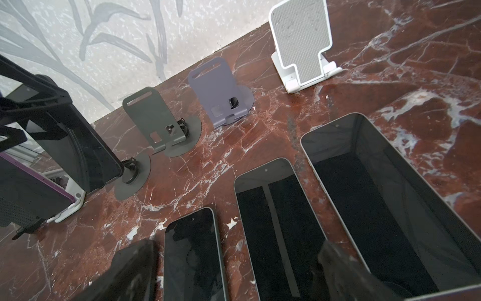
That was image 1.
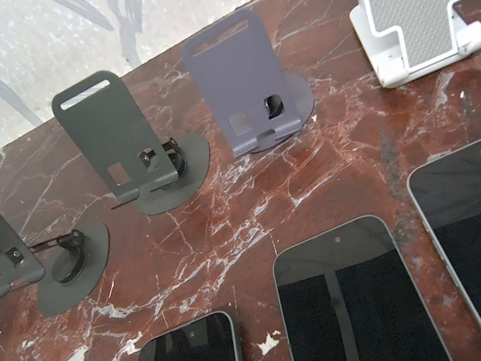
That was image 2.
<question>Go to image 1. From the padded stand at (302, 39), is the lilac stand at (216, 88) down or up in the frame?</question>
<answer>Down</answer>
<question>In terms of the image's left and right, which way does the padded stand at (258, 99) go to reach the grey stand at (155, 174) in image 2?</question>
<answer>Left</answer>
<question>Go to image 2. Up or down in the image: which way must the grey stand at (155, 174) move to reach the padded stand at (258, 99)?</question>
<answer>Up</answer>
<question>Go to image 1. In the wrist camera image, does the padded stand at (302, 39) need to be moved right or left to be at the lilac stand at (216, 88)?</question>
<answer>Left</answer>
